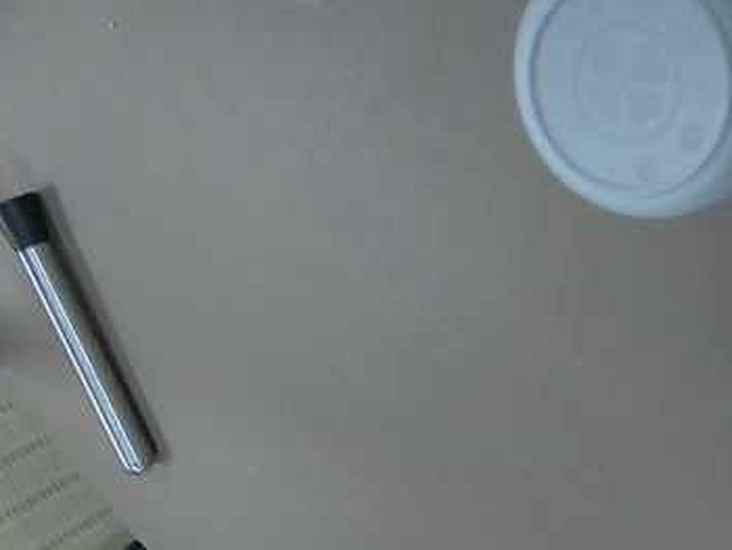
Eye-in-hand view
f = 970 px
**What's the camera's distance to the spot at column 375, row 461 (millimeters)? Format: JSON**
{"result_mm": 539}

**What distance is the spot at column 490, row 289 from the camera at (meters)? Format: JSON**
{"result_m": 0.44}

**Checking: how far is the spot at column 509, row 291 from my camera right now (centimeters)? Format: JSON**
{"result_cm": 43}

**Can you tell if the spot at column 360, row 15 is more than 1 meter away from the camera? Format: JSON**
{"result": false}

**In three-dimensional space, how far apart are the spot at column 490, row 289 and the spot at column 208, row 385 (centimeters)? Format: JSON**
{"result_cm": 25}

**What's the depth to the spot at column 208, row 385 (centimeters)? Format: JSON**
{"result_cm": 62}

